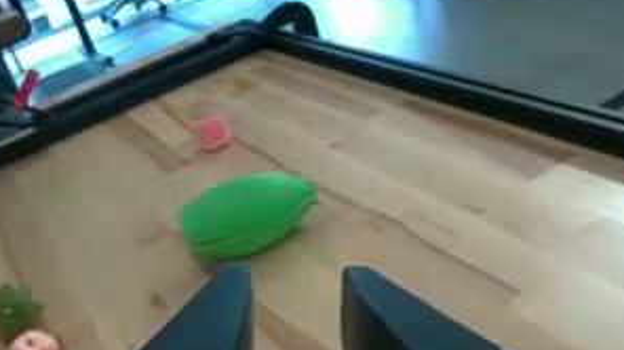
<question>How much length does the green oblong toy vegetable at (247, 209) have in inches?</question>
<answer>3.5 inches</answer>
